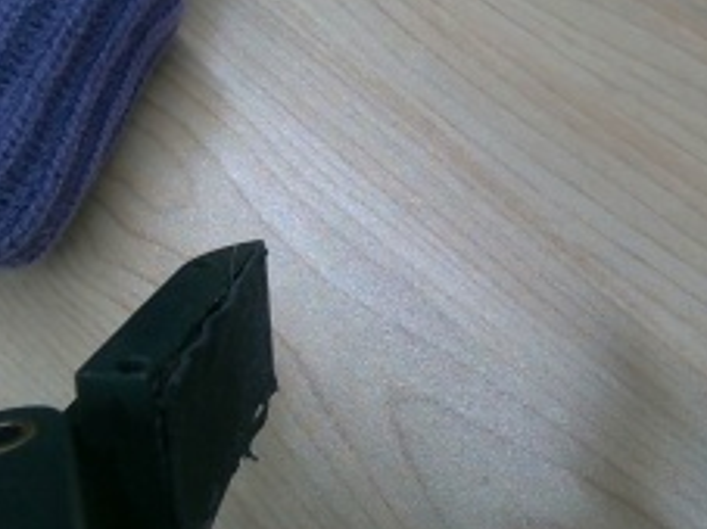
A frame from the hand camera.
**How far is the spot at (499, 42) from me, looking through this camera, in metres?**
0.142 m.

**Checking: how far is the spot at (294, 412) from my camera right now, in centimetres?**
11.9 cm.

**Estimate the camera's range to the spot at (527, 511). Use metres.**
0.111 m.

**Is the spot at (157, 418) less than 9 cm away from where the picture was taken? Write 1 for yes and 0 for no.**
1

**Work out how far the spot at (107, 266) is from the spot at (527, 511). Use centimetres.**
8.6 cm.

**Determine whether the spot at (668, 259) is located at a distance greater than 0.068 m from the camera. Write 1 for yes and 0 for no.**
1

